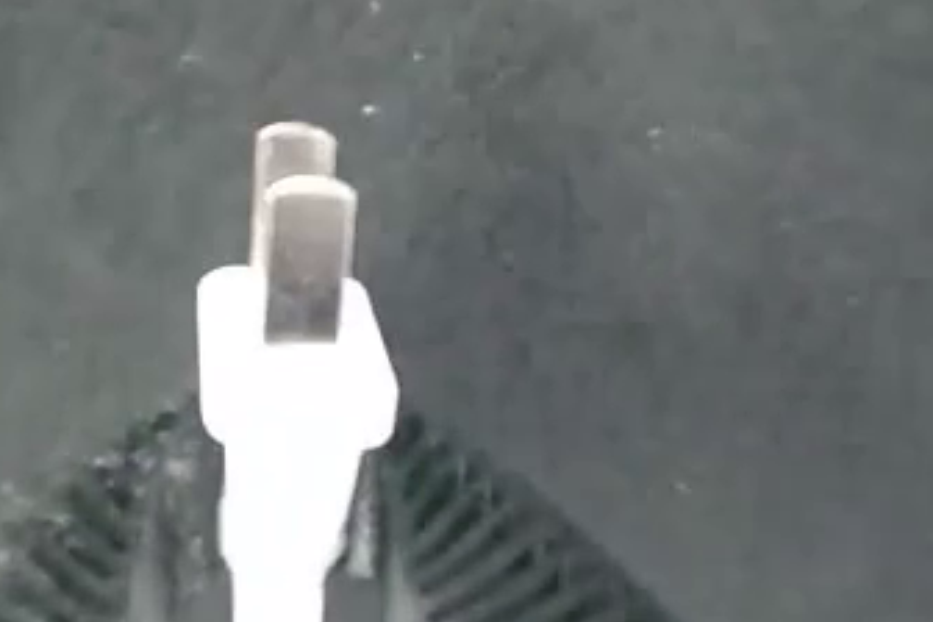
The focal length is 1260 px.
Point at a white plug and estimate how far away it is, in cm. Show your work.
Pixel: (298, 373)
Endpoints: (213, 433), (394, 409)
Size in the image = sqrt((394 - 213)^2 + (433 - 409)^2) = 183 px
Actual size: about 1.7 cm
Depth = focal length * actual size / size in the image = 1260 * 1.7 / 183 = 11.7 cm
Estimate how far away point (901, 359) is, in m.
0.166
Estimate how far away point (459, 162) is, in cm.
15.0
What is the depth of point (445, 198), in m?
0.151
